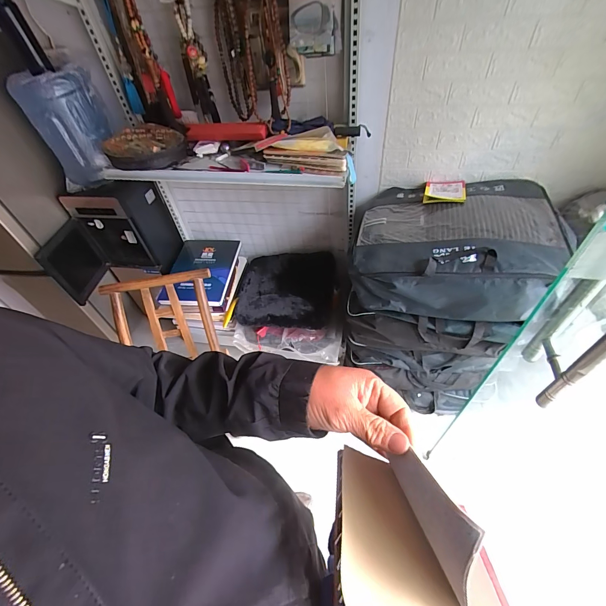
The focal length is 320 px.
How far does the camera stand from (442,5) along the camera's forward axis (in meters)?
0.857

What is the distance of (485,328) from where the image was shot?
105.3 centimetres

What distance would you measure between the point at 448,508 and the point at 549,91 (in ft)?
4.209

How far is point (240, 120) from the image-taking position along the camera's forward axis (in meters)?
1.239

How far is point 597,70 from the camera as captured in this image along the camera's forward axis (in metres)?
0.927

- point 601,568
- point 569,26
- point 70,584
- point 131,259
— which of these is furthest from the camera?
point 131,259

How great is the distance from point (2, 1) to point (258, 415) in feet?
4.741

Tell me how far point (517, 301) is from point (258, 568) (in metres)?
0.990

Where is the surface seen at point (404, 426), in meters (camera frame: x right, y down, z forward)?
(0.095, 0.115, 0.299)

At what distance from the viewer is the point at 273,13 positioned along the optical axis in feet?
2.969

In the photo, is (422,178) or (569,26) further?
(422,178)

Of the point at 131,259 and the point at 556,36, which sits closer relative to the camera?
the point at 556,36

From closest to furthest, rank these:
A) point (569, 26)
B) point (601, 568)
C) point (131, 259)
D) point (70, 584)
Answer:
point (70, 584) → point (569, 26) → point (601, 568) → point (131, 259)

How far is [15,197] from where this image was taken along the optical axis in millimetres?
1345

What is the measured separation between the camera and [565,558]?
1.241 meters

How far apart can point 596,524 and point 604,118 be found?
1.460 meters

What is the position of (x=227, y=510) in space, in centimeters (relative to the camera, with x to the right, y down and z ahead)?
(-6.0, 16.5, 25.5)

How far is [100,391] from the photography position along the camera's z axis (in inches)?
9.62

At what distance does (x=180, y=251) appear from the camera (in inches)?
69.27

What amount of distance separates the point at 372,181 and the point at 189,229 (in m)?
1.033

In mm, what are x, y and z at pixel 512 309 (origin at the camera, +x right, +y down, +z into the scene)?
(633, 20, 970)

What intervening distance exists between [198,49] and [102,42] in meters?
0.357

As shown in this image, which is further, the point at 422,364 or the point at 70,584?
the point at 422,364
